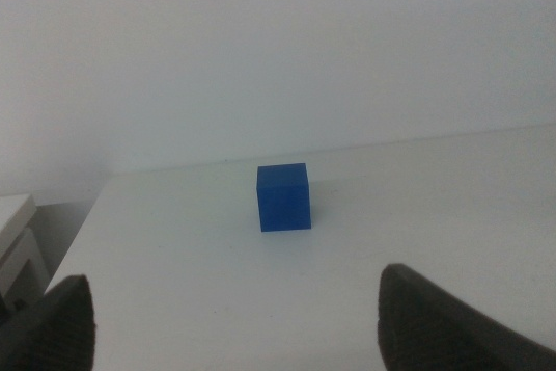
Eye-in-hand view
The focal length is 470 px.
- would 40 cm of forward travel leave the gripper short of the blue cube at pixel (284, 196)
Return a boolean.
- False
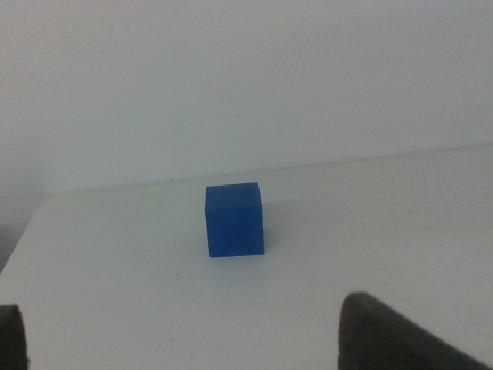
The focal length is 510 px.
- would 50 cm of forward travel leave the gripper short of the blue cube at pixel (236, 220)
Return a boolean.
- False
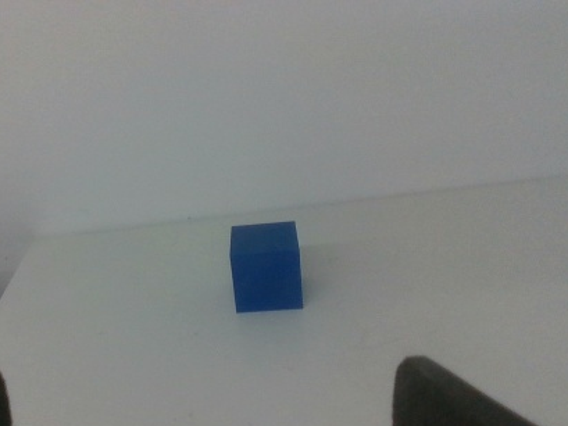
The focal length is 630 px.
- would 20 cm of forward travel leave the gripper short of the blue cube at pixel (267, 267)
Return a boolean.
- True
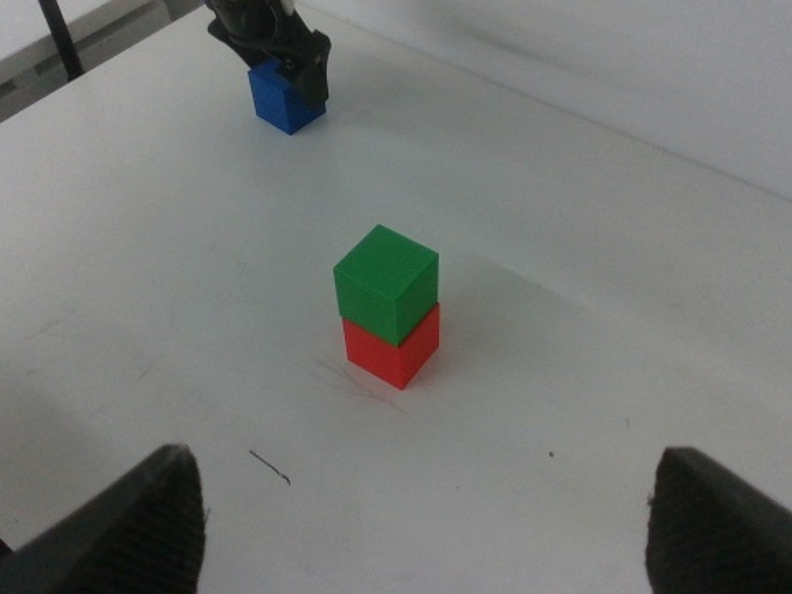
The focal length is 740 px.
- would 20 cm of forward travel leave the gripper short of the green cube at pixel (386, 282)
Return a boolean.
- True
